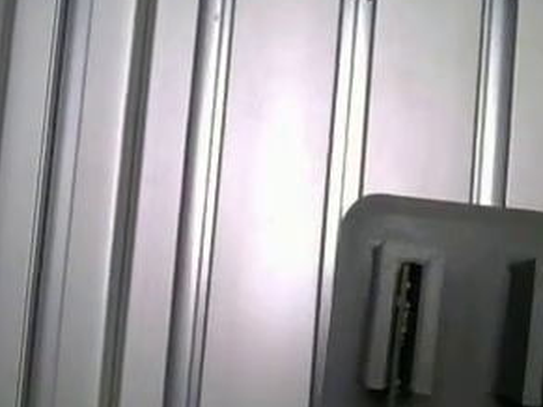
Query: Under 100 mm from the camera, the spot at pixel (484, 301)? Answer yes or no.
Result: no
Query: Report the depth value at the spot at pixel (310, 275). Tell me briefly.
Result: That's 198 mm.
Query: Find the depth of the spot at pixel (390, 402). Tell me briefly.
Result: 171 mm.
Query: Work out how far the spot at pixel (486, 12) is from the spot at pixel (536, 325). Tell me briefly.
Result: About 93 mm.
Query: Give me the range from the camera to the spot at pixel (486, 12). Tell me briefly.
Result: Close to 211 mm.
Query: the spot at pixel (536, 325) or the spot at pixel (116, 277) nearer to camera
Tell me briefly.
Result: The spot at pixel (536, 325), by the look of it.
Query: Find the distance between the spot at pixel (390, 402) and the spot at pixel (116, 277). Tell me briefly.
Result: Close to 82 mm.
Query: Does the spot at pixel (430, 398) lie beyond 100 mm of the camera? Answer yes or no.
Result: yes
